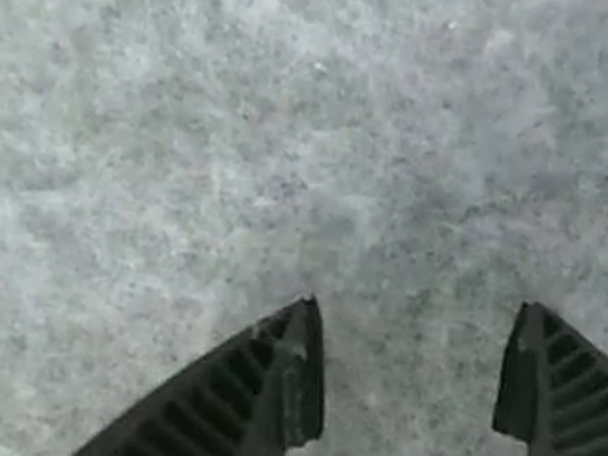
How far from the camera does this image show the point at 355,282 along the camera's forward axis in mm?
136

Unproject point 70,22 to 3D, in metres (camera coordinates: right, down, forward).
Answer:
(-0.033, -0.029, 0.128)

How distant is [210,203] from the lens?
0.434 feet

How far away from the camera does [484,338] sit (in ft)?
0.46

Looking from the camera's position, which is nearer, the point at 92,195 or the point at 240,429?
the point at 240,429

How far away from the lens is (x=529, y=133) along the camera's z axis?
0.447ft

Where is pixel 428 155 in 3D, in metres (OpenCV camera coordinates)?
(0.019, -0.011, 0.135)

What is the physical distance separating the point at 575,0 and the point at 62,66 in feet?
0.25

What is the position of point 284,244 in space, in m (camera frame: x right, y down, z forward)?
(-0.003, 0.002, 0.134)

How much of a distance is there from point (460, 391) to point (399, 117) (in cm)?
4.3

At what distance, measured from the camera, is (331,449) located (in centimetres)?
13.8

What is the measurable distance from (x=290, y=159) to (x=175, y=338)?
31 mm

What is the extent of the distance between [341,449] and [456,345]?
0.02 meters

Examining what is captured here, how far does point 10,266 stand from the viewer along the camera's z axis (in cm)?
13.1

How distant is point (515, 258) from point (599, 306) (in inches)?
0.63

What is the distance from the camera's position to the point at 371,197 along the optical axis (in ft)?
0.44

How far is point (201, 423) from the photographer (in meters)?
0.10

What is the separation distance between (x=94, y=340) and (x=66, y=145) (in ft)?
0.09

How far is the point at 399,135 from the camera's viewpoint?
0.440 ft

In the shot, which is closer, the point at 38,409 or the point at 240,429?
the point at 240,429

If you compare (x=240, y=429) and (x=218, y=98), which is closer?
(x=240, y=429)
